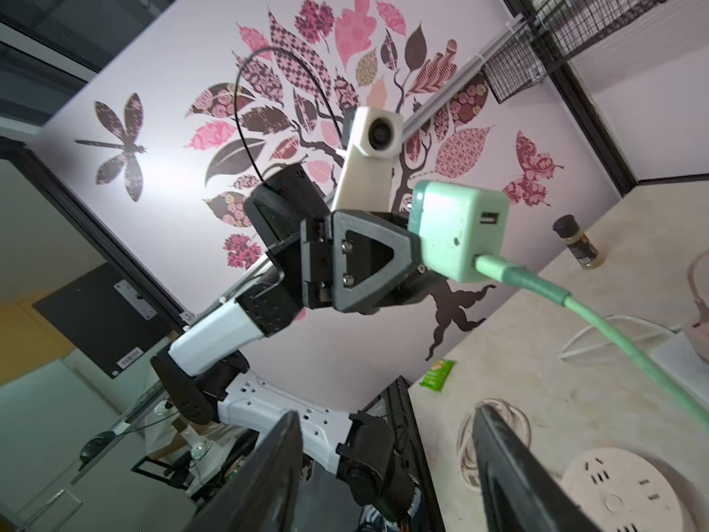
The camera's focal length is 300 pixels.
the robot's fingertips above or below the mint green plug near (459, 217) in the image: below
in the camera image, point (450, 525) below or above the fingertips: below
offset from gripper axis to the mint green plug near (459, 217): 1.2in to the right / 1.7in up
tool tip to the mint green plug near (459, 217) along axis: 2.5in
